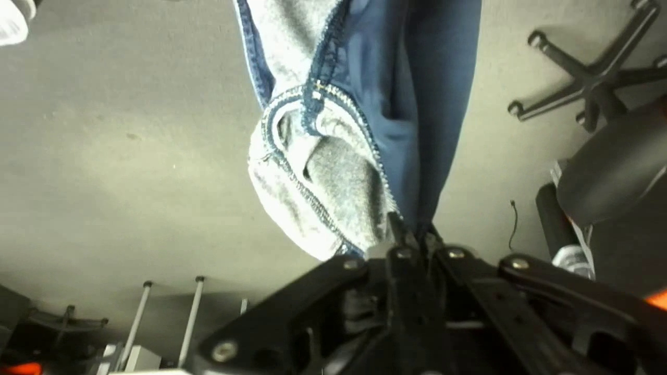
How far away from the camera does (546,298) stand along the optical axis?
11.0 cm

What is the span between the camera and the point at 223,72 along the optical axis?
5.371 ft

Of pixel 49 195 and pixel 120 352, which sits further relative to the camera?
pixel 120 352

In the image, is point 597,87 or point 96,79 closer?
point 597,87

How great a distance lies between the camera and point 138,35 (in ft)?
4.959

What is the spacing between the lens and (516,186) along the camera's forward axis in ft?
6.979

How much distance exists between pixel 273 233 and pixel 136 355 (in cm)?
204.5

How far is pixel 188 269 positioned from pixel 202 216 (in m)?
0.739

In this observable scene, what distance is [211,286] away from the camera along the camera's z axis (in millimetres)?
3159

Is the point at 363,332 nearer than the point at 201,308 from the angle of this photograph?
Yes

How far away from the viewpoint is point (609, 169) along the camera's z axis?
3.573 ft

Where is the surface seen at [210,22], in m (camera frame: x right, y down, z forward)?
(-0.480, -0.639, 1.475)

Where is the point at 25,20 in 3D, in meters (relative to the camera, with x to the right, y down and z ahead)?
(-0.759, -0.413, 0.940)

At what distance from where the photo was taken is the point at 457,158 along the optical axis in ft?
6.474

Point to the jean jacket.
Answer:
[385,135]

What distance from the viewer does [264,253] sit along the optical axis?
275.1cm

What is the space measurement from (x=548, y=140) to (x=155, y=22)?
1822 mm

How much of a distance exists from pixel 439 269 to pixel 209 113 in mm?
1835
